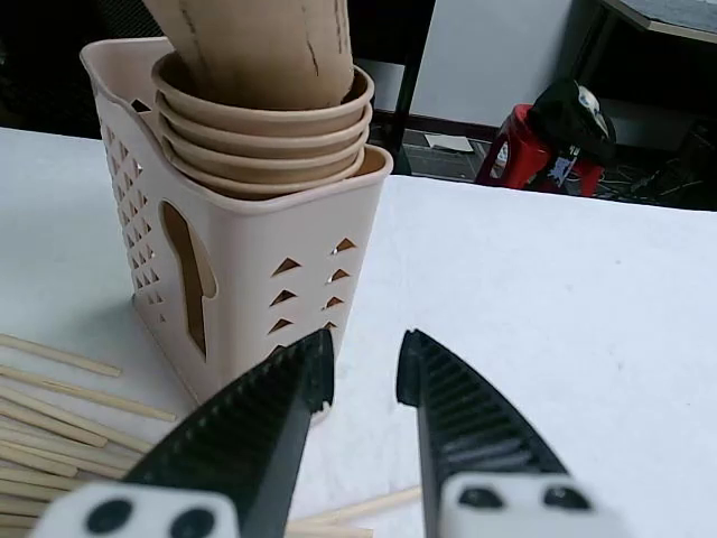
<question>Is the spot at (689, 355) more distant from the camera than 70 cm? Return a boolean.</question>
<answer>False</answer>
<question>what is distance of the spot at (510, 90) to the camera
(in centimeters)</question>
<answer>Roughly 184.2 cm</answer>
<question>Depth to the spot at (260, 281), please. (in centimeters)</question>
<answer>Roughly 18.3 cm</answer>
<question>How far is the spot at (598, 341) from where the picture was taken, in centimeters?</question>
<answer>Roughly 35.9 cm</answer>
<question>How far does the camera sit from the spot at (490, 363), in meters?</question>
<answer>Roughly 0.330 m</answer>
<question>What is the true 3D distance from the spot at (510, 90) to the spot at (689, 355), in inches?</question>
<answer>Roughly 65.6 in</answer>
